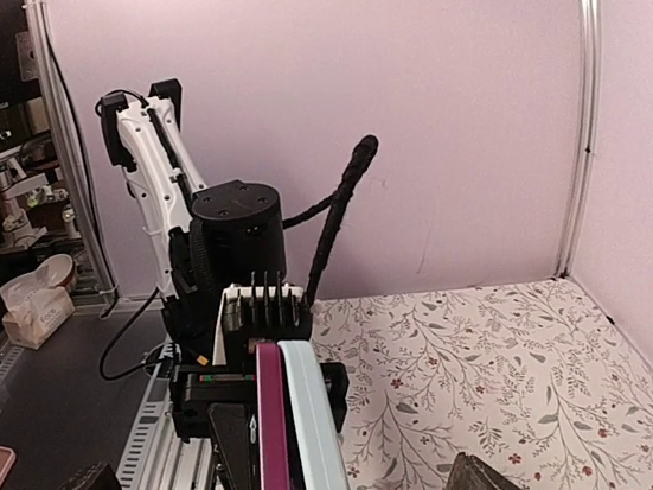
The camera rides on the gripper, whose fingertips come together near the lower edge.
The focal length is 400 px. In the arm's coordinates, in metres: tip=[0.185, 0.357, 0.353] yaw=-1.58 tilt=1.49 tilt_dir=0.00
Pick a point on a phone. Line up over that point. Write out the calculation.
Phone: at (274, 456)
Spot straight below the gripper: (281, 488)
Gap right in the picture ≈ -0.001 m
Gap up in the picture ≈ 0.008 m
Picture right, in the arm's axes = (cos(yaw), sin(yaw)) = (cos(-1.58), sin(-1.58)) = (-0.009, -1.000)
Picture up, in the arm's axes = (-sin(yaw), cos(yaw)) = (1.000, -0.009)
Move = gap right × picture right + gap up × picture up = -0.001 × (-0.009, -1.000) + 0.008 × (1.000, -0.009) = (0.008, 0.001) m
New position = tip + move = (0.185, 0.357) + (0.008, 0.001) = (0.193, 0.358) m
Length of the move = √(0.008² + 0.001²) = 0.008 m
Lined up before the move (within 0.02 m)? 0.008 < 0.02, so yes
